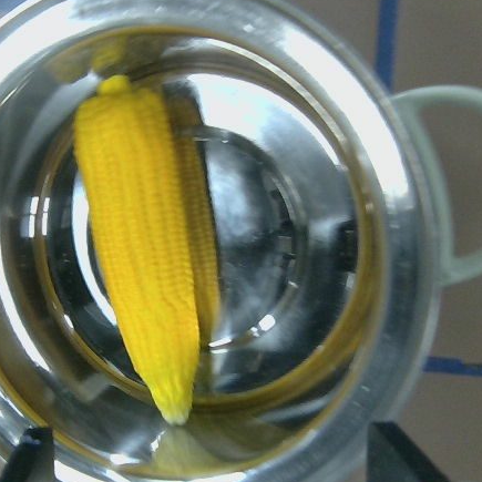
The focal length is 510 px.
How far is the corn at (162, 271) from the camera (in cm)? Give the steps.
Physical size ≈ 18.1 cm
Edges: (121, 76), (191, 405)
Size in the image = √((191 - 121)² + (405 - 76)²) = 336 px
Depth = focal length × physical size / size in the image = 510 × 18.1 / 336 = 27.5 cm
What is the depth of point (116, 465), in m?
0.250
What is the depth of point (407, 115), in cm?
18.6
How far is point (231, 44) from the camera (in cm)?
20.7
